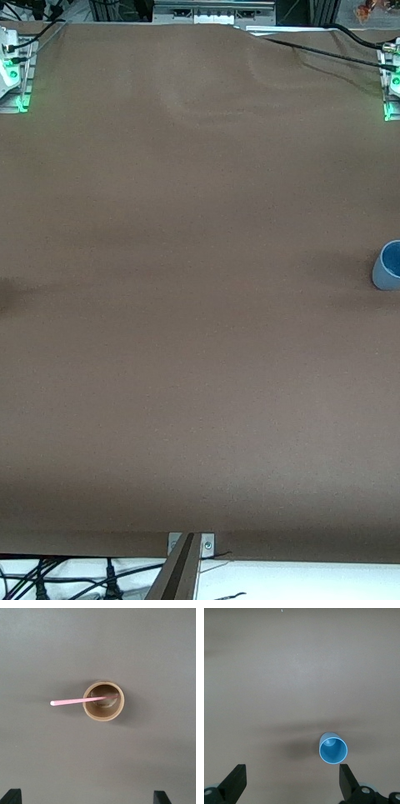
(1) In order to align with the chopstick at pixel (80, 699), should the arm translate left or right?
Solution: Left.
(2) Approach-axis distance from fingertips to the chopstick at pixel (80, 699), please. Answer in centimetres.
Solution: About 26 centimeters.
